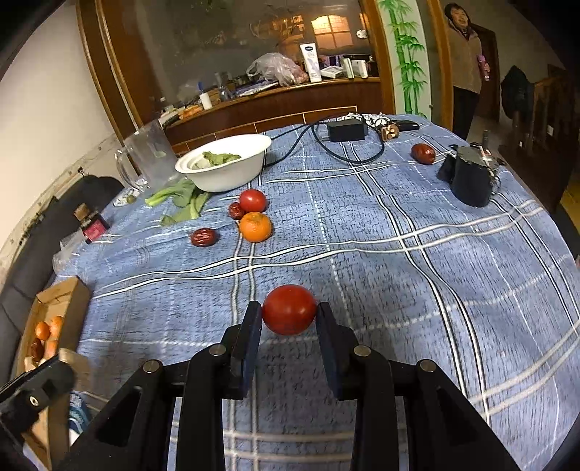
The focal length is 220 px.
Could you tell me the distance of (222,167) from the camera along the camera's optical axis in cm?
25.9

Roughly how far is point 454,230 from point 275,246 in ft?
0.589

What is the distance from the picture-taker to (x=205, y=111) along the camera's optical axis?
767mm

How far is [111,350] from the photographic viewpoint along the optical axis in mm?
167

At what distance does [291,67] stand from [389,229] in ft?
2.605

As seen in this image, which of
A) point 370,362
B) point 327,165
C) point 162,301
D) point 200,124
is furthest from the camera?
point 200,124

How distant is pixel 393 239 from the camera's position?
0.604ft

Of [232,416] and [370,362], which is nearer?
[370,362]

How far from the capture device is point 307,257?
194mm

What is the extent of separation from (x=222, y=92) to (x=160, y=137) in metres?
0.710

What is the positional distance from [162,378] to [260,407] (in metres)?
0.085

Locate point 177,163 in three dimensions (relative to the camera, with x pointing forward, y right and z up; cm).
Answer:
(30.3, -17.2, 13.7)

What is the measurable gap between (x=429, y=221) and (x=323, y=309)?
15.7 centimetres

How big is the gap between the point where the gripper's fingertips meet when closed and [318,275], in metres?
0.058

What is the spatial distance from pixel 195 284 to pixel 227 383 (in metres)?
0.155

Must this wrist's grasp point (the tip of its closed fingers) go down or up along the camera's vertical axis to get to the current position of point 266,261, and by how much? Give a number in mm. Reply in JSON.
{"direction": "up", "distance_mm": 26}

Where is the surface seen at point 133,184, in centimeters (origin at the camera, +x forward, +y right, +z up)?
(37.5, -32.3, 13.8)

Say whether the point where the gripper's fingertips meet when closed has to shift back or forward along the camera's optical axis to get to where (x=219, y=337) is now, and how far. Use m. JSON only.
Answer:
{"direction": "forward", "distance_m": 0.032}

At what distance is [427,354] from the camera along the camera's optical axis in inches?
4.42

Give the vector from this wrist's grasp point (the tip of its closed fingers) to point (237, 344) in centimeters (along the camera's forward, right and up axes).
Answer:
(-4.7, -2.1, -0.1)

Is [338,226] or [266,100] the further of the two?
[266,100]

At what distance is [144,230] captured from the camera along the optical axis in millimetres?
312

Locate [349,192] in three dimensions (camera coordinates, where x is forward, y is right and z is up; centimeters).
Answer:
(24.9, 7.4, 6.8)

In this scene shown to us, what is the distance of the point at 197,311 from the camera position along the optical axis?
182 mm

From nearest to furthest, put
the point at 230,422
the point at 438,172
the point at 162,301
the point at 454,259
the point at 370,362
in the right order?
the point at 370,362 → the point at 230,422 → the point at 454,259 → the point at 162,301 → the point at 438,172

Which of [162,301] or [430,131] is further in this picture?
[430,131]

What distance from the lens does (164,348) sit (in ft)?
0.529
